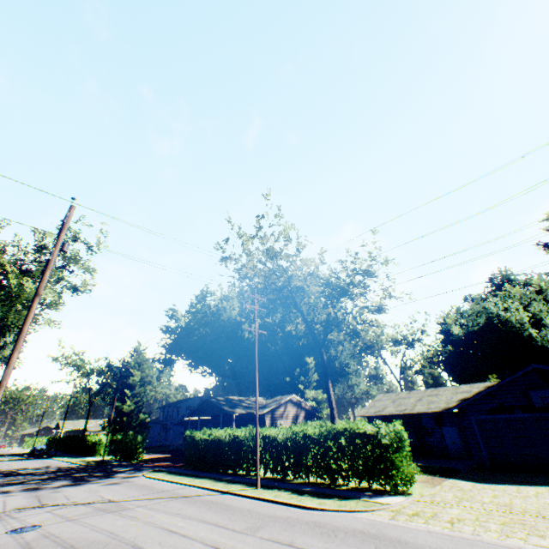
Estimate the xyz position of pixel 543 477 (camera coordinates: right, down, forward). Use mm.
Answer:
(14351, 10826, 14648)

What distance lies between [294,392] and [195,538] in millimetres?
50434

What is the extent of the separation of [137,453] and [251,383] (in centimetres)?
3354

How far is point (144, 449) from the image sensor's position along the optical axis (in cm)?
5309

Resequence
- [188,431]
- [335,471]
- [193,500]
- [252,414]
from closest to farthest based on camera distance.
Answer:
[193,500], [335,471], [188,431], [252,414]

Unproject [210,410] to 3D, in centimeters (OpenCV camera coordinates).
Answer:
(-821, 1746, 3525)

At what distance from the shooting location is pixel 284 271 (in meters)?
34.1

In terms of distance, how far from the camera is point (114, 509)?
42.3 ft

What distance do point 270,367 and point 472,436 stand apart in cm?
4207

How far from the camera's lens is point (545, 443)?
53.5 feet

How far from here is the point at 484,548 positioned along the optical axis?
727 cm

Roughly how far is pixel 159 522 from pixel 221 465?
11128 mm

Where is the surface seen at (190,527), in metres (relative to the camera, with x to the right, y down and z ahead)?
(-3.08, 9.22, 10.02)

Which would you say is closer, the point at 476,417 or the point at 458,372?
the point at 476,417

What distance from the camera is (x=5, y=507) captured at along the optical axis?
14.2 metres

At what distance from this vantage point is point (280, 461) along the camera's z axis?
1753 cm

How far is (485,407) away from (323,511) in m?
14.6

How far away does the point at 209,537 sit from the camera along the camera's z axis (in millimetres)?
9000

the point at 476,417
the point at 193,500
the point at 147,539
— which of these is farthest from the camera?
the point at 476,417

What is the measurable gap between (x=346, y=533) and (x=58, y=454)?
208 feet

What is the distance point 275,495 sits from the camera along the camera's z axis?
44.0ft

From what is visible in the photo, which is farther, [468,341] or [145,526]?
[468,341]
